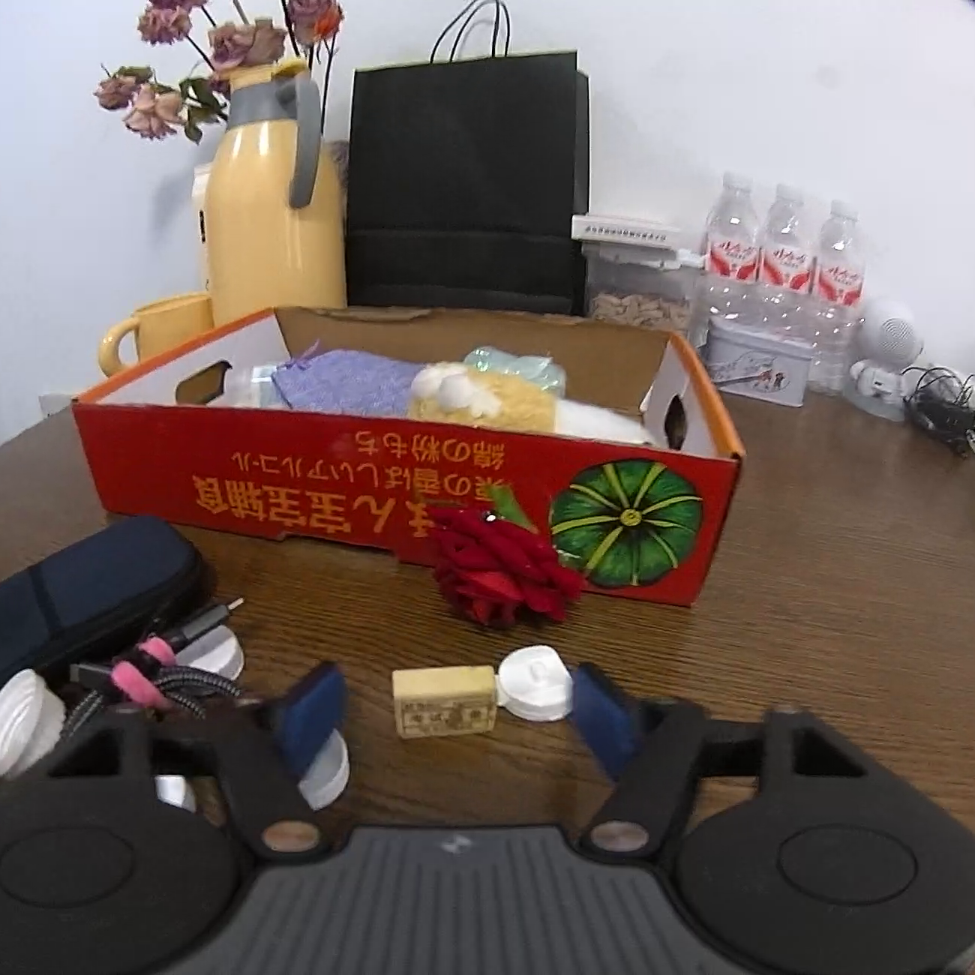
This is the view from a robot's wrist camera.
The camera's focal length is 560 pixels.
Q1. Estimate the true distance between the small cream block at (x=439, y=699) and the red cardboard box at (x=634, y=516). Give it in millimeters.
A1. Approx. 101 mm

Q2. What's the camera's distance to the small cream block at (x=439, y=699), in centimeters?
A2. Approx. 16.1 cm

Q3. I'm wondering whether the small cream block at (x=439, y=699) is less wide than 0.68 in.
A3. No

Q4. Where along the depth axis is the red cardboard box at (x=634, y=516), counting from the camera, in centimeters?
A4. Approx. 20.3 cm

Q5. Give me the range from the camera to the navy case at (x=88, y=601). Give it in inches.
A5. Approx. 7.1 in

